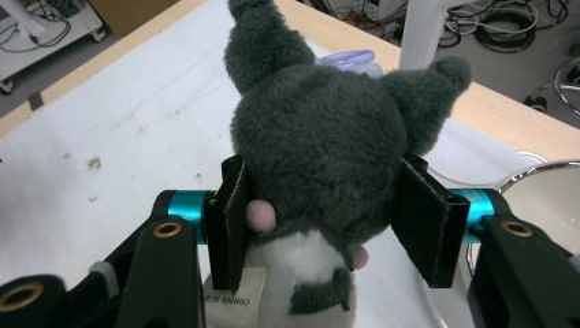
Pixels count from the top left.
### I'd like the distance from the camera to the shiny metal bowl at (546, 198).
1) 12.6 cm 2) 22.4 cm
2

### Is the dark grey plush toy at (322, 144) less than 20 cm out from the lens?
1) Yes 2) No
1

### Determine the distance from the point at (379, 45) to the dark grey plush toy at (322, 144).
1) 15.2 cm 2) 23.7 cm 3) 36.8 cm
3

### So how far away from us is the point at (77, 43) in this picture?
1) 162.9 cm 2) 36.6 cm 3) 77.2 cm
1

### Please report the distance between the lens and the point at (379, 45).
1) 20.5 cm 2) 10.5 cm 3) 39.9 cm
3

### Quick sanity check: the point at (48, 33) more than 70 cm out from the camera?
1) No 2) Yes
2

